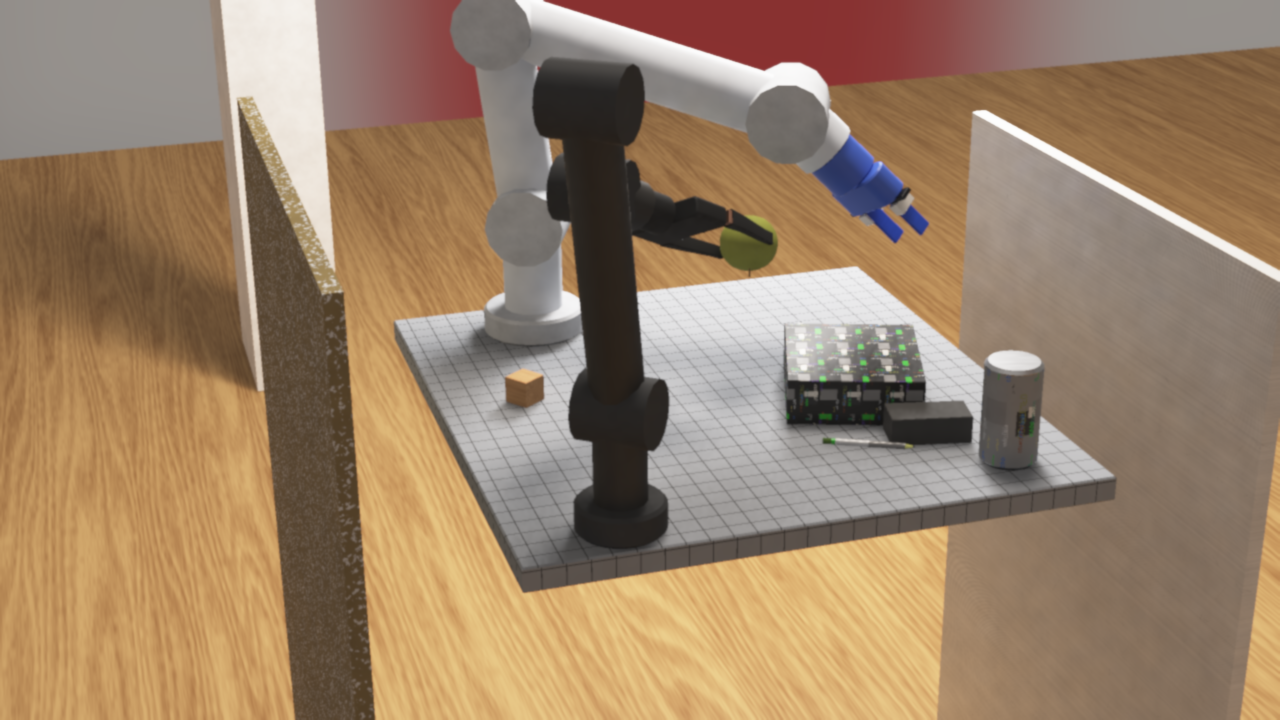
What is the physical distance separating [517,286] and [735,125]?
0.364 meters

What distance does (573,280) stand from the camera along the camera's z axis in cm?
511.7

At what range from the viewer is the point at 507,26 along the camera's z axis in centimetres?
233.2

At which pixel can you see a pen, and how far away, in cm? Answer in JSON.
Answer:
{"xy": [866, 443], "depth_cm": 218.6}

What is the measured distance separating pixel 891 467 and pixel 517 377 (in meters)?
0.474

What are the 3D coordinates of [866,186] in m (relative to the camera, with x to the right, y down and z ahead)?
(0.283, -0.217, 2.364)

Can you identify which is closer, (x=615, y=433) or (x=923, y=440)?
(x=615, y=433)

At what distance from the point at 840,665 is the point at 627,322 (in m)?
1.580

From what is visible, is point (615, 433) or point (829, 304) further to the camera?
point (829, 304)

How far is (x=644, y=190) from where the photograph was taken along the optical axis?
2.127 meters

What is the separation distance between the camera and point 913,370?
2251 mm

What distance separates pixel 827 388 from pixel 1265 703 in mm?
1373

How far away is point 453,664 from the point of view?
331.7 centimetres

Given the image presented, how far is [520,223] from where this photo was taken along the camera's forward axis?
2429 mm

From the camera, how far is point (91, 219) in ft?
18.524

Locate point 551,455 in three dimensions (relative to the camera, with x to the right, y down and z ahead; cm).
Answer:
(-10.2, 11.0, 217.7)

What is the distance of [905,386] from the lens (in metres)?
2.223

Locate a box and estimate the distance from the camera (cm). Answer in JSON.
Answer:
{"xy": [928, 422], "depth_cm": 218.2}

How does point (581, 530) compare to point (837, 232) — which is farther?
point (837, 232)
